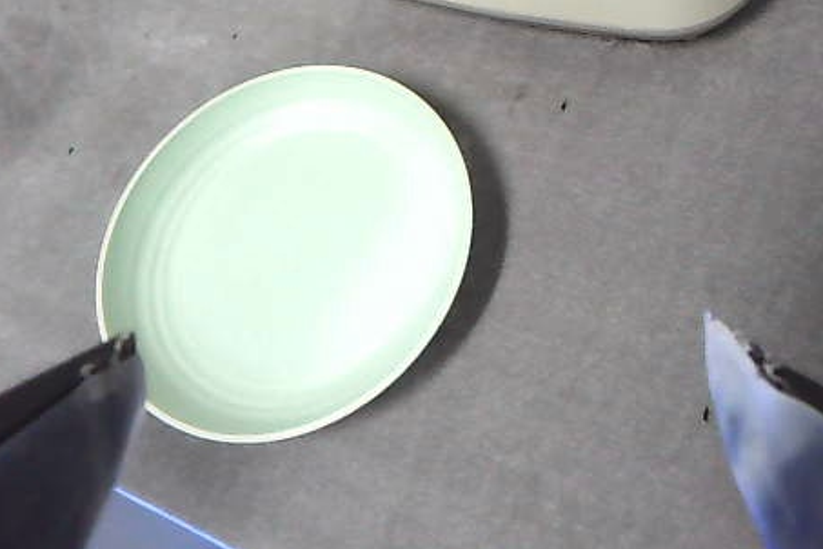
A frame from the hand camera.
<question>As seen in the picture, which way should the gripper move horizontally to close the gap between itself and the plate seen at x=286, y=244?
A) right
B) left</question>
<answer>B</answer>
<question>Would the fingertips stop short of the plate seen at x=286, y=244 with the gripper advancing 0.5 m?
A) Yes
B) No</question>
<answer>B</answer>
